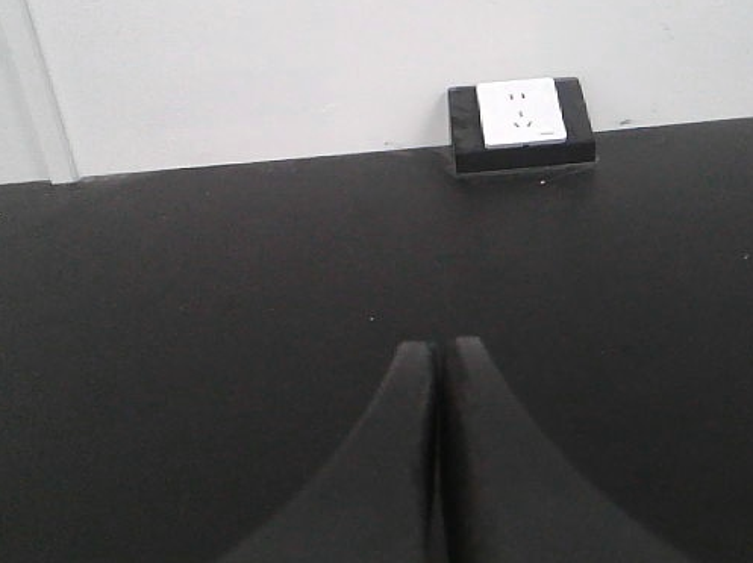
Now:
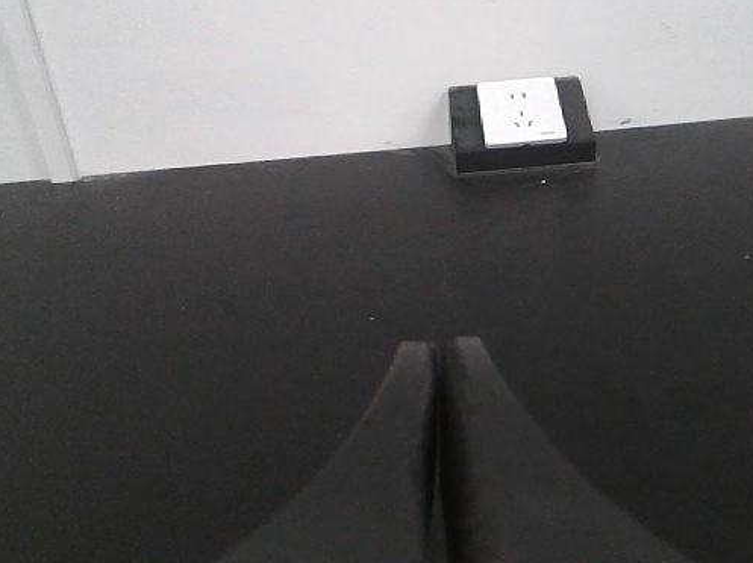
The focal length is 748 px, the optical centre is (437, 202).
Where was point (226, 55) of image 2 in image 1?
[226, 56]
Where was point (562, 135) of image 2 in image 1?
[562, 136]
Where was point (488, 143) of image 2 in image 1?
[488, 143]
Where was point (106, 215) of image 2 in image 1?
[107, 216]
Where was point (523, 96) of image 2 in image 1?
[522, 96]
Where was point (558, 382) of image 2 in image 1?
[557, 381]
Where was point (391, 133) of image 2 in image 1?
[391, 134]
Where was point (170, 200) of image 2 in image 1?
[170, 201]
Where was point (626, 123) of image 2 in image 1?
[626, 123]
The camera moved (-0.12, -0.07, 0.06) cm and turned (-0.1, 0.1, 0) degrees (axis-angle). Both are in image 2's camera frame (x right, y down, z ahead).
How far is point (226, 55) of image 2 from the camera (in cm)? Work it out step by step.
Same point in image 1: (226, 56)
Lens distortion: small
Without the rotation = (226, 56) rotated by (0.1, -0.1, 0) degrees = (225, 55)
Disparity in x = 225 - 226 = -1 px, too small to triangulate
Depth ~ 79.5 cm
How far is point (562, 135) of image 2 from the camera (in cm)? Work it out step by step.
Same point in image 1: (562, 136)
Lens distortion: small
Without the rotation = (562, 136) rotated by (0.1, -0.1, 0) degrees = (561, 135)
Disparity in x = 561 - 562 = -1 px, too small to triangulate
Depth ~ 77.3 cm
